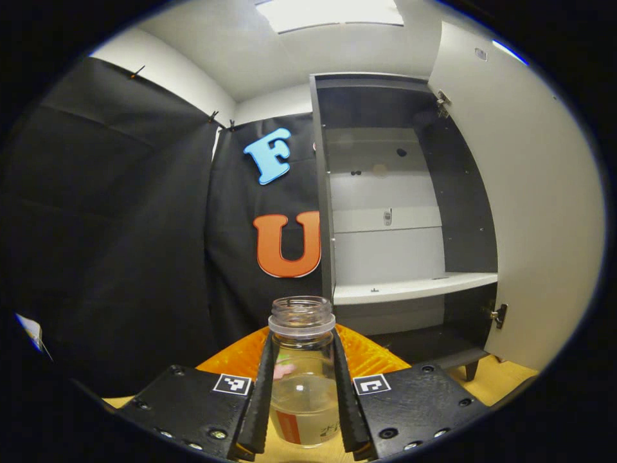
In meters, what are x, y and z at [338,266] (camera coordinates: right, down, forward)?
(0.086, 0.114, 0.578)

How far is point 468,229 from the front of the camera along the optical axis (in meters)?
0.397

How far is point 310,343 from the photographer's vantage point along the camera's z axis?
0.321 ft

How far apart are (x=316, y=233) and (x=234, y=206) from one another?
1.402 feet

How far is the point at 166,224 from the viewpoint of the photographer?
2.357ft

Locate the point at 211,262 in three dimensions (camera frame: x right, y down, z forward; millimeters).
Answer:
(-456, 166, 882)

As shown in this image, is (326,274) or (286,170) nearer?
(326,274)

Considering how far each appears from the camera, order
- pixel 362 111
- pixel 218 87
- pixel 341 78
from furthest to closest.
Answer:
1. pixel 218 87
2. pixel 362 111
3. pixel 341 78

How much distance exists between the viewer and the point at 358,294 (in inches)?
12.43

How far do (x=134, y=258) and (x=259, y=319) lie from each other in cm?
59.9

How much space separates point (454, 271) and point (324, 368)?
0.557 meters

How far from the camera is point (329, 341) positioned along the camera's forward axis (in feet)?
0.331

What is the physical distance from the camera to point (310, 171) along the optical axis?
91.0 cm

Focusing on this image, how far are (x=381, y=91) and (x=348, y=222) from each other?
46.5 cm

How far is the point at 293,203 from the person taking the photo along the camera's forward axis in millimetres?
878

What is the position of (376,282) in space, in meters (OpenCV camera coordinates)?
(0.195, 0.166, 0.550)

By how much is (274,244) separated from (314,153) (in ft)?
1.736

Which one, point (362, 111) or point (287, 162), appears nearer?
point (362, 111)

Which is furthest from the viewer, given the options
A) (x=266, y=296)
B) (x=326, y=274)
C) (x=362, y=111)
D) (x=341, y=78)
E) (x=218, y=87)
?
(x=218, y=87)

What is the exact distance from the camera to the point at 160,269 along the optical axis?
66.7 cm

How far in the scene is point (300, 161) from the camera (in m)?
0.940

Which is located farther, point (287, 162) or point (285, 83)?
point (285, 83)

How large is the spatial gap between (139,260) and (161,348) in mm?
429
